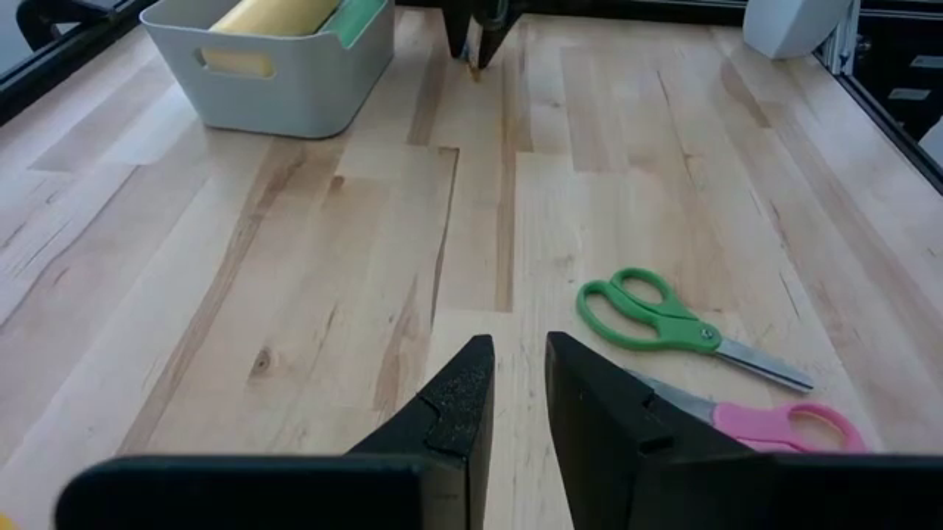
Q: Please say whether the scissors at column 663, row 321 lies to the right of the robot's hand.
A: Yes
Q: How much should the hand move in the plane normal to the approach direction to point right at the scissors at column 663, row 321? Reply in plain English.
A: Aligning the claw with the scissors at column 663, row 321 in the gripper's own frame takes 93 mm to the right and 61 mm down.
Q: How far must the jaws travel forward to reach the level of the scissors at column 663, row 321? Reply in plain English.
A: The fingertips would draw level with the scissors at column 663, row 321 after a forward move of 140 mm.
